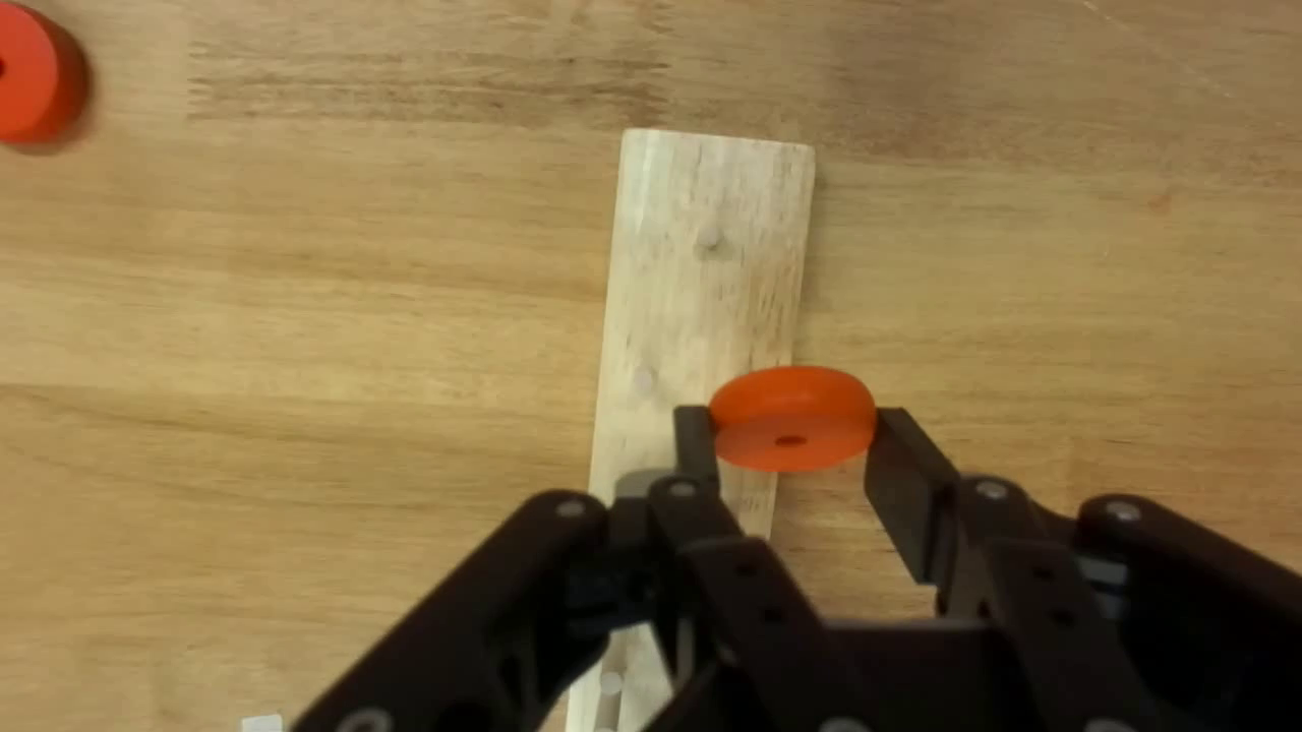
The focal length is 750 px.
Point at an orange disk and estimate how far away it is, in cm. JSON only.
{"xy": [794, 395], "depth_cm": 15.5}
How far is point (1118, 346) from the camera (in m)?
0.222
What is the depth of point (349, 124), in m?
0.213
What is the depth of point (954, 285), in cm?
22.0
